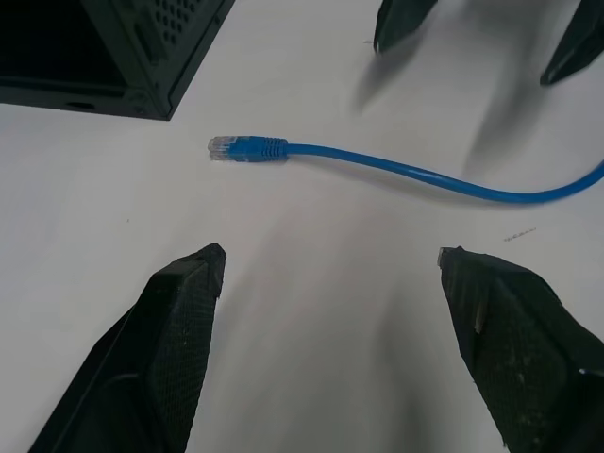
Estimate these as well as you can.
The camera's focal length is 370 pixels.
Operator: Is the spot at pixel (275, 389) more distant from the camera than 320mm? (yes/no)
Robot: no
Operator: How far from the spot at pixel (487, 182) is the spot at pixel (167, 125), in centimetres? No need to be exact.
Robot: It's about 18cm.
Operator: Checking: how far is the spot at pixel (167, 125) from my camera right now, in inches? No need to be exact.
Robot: It's about 8in away.
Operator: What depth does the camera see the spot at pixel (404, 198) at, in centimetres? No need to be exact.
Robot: 17cm from the camera.
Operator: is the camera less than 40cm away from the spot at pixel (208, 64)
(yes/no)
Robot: yes
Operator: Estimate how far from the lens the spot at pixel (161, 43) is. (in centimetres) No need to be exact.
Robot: Depth: 20cm.
